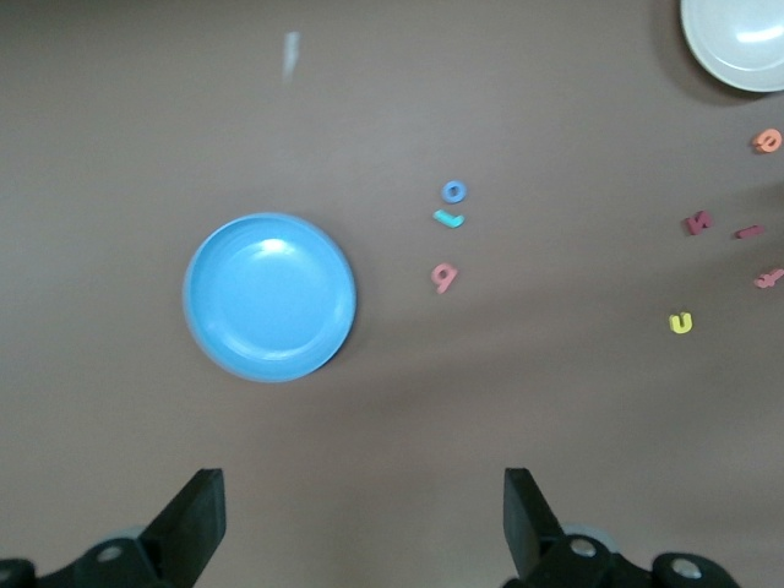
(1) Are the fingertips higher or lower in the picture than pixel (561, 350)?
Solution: Lower
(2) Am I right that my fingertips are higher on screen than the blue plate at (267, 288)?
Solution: No
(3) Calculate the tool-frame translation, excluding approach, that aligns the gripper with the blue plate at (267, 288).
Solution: Left by 14.5 centimeters, up by 3.9 centimeters
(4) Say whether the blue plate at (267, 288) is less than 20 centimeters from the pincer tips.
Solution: No
